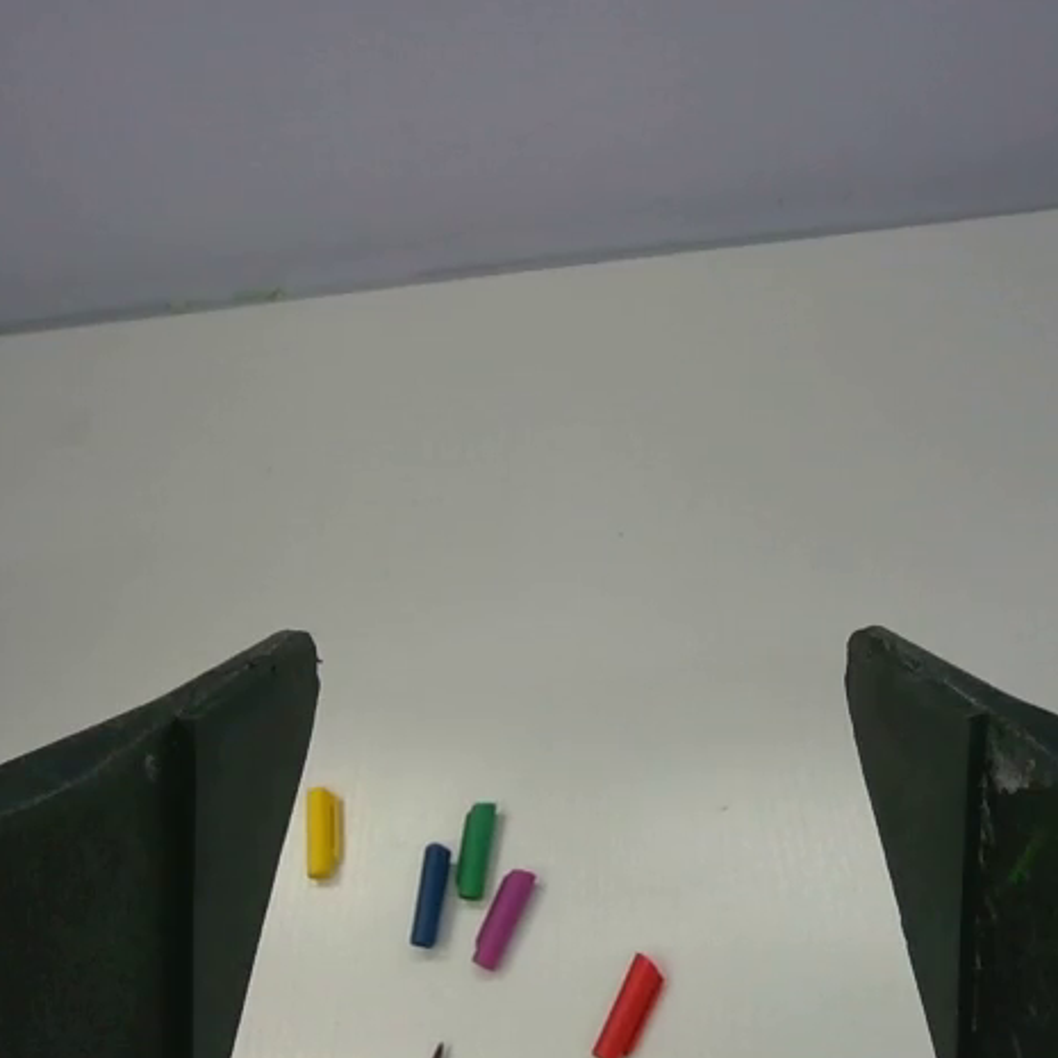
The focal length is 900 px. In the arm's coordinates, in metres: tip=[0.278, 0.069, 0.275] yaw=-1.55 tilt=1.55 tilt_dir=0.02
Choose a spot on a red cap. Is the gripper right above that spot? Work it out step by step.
Red cap: pixel (624, 1025)
Going straight down, the gripper lands at: (690, 989)
Offset right in the image ≈ -0.026 m
Offset up in the image ≈ -0.014 m
Image right, in the arm's axes = (cos(yaw), sin(yaw)) = (cos(-1.55), sin(-1.55)) = (0.021, -1.000)
Image up, in the arm's axes = (-sin(yaw), cos(yaw)) = (1.000, 0.021)
Move = offset right × image right + offset up × image up = -0.026 × (0.021, -1.000) + (-0.014) × (1.000, 0.021) = (-0.015, 0.026) m
Target = tip + move = (0.278, 0.069) + (-0.015, 0.026) = (0.263, 0.095) m
Distance to move = √((-0.015)² + 0.026²) = 0.030 m
Lined up (within 0.02 m)? 0.030 ≥ 0.02, so no
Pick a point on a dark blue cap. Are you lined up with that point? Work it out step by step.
Dark blue cap: pixel (437, 858)
Going straight down, the gripper lands at: (690, 989)
Offset right in the image ≈ -0.107 m
Offset up in the image ≈ 0.054 m
Image right, in the arm's axes = (cos(yaw), sin(yaw)) = (cos(-1.55), sin(-1.55)) = (0.021, -1.000)
Image up, in the arm's axes = (-sin(yaw), cos(yaw)) = (1.000, 0.021)
Move = offset right × image right + offset up × image up = -0.107 × (0.021, -1.000) + 0.054 × (1.000, 0.021) = (0.052, 0.108) m
Target = tip + move = (0.278, 0.069) + (0.052, 0.108) = (0.330, 0.177) m
Distance to move = √(0.052² + 0.108²) = 0.120 m
Lined up (within 0.02 m)? 0.120 ≥ 0.02, so no
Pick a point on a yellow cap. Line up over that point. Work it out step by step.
Yellow cap: pixel (326, 808)
Going straight down, the gripper lands at: (690, 989)
Offset right in the image ≈ -0.163 m
Offset up in the image ≈ 0.081 m
Image right, in the arm's axes = (cos(yaw), sin(yaw)) = (cos(-1.55), sin(-1.55)) = (0.021, -1.000)
Image up, in the arm's axes = (-sin(yaw), cos(yaw)) = (1.000, 0.021)
Move = offset right × image right + offset up × image up = -0.163 × (0.021, -1.000) + 0.081 × (1.000, 0.021) = (0.078, 0.165) m
Target = tip + move = (0.278, 0.069) + (0.078, 0.165) = (0.356, 0.234) m
Distance to move = √(0.078² + 0.165²) = 0.183 m
Already lined up (within 0.02 m)? 0.183 ≥ 0.02, so no
